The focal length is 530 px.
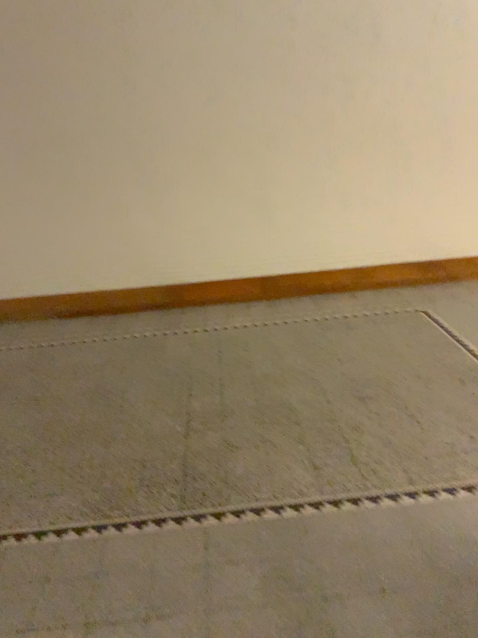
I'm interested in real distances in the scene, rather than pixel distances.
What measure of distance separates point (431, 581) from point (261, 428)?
46.8 inches

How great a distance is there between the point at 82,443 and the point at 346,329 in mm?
2160

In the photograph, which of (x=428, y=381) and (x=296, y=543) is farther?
(x=428, y=381)

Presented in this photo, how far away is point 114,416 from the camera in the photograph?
3086mm

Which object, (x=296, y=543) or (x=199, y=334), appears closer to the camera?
(x=296, y=543)

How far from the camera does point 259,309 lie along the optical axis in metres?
4.64

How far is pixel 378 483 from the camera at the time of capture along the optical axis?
2334 mm

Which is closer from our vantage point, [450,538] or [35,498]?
[450,538]

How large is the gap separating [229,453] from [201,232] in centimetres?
240

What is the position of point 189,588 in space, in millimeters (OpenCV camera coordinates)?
(-173, 979, 1874)

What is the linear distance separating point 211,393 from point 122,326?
5.08 feet

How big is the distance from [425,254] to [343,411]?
2.34m

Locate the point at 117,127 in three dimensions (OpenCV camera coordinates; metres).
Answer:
(-0.97, -1.48, 4.24)

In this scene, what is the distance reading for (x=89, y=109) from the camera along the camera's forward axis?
419 centimetres

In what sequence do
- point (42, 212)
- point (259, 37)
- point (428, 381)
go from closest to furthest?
point (428, 381) → point (259, 37) → point (42, 212)

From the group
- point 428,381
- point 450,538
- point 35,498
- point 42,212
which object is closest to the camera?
point 450,538

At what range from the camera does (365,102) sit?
4.26 metres

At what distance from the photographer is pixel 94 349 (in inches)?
161

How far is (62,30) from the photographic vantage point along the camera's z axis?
399 cm

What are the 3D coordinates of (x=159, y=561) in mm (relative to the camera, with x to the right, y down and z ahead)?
(-299, 947, 2012)

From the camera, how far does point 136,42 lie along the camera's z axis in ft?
13.3

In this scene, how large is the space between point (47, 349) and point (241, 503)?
2467 millimetres

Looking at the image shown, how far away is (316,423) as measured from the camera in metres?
2.85
